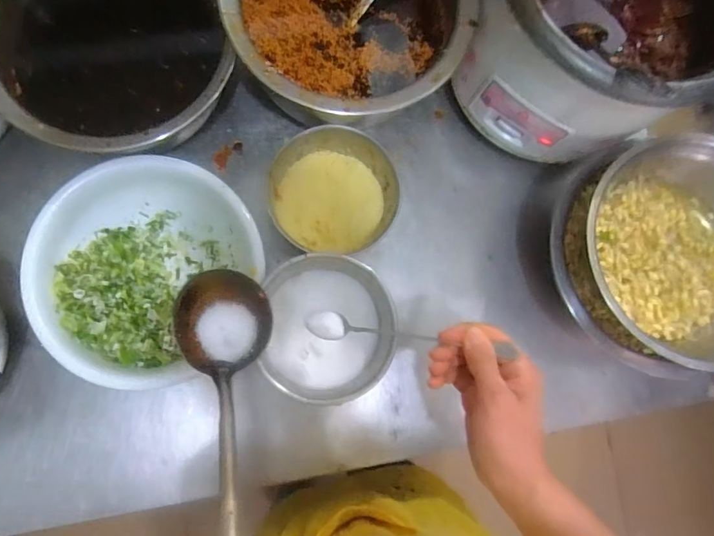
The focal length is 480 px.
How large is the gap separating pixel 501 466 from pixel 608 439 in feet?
4.109

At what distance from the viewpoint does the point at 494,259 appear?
2.105ft

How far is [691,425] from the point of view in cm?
151.6

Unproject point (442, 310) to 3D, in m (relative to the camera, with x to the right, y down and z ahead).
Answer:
(0.104, 0.052, 0.605)

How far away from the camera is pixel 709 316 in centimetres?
58.1

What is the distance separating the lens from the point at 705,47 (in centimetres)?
72.1

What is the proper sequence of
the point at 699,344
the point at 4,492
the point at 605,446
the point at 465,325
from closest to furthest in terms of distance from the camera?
the point at 465,325
the point at 4,492
the point at 699,344
the point at 605,446

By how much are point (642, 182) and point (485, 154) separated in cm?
17.9

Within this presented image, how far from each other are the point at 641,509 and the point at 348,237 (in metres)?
1.435

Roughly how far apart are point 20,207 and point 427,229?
515mm

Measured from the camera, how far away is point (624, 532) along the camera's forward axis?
1.502 metres

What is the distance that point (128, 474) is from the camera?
1.723ft

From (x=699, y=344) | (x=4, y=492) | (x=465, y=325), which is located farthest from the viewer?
(x=699, y=344)

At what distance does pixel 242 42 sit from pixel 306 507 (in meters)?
0.612

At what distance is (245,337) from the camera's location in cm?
46.1

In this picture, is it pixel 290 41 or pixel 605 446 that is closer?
pixel 290 41

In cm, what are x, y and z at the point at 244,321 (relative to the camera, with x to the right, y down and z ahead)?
(-11.0, 5.3, 46.2)

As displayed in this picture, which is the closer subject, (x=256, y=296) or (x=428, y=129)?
(x=256, y=296)

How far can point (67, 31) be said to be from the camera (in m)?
0.533

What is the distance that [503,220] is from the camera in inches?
25.53

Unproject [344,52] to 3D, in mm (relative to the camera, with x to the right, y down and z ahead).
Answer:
(-16, -245, 548)

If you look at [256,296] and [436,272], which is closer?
[256,296]

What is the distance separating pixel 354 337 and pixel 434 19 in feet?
1.246
